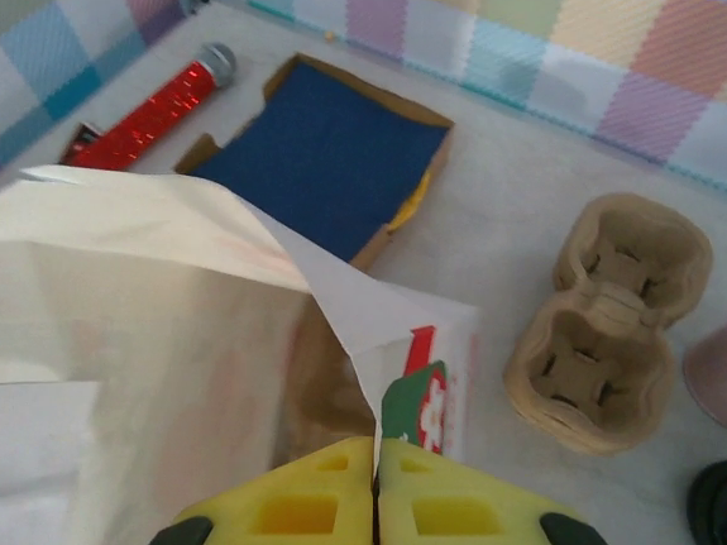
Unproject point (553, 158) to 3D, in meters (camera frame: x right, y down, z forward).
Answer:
(0.216, -0.130, 0.564)

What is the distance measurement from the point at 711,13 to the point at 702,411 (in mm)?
356

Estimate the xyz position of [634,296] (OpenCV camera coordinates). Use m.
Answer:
(0.211, 0.019, 0.383)

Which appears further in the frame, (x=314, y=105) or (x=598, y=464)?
(x=314, y=105)

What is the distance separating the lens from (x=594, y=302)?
380 mm

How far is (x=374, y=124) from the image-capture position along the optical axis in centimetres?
53.8

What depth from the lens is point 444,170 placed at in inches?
21.86

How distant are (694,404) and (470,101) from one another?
41.4 cm

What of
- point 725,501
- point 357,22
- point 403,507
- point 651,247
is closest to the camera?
point 403,507

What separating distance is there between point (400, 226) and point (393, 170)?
0.07 m

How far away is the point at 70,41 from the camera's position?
63.0 centimetres

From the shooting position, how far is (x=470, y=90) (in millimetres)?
639

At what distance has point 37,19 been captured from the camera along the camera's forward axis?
583 mm

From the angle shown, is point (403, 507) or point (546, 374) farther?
point (546, 374)

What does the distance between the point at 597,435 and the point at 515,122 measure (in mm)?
389

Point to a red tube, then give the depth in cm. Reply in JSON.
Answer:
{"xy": [146, 110], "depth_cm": 55.1}

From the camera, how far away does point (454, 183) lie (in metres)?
0.55

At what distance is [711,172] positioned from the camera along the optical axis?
55.7 cm
